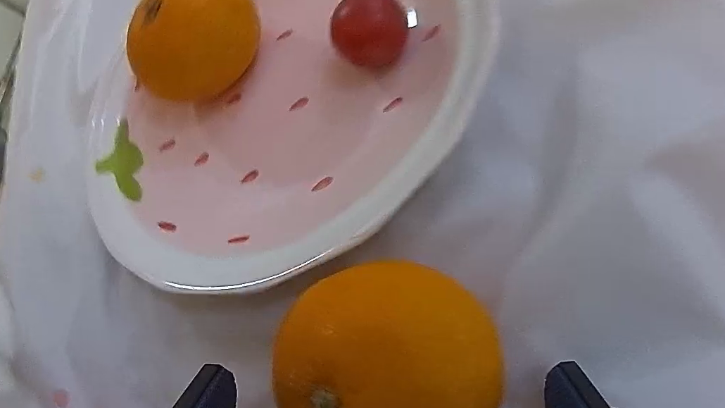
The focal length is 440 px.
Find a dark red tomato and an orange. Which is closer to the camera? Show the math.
Dark red tomato: at (371, 22), depth ≈ 14.2 cm
Orange: at (386, 362), depth ≈ 9.3 cm
Depths: 9.3 < 14.2
Closer: orange
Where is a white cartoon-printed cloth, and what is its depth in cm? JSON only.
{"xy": [703, 187], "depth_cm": 10.5}
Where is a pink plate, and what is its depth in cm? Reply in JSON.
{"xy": [238, 191], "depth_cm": 17.0}
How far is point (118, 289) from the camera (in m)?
0.169
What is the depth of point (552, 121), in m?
0.131
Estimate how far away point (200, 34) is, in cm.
14.6
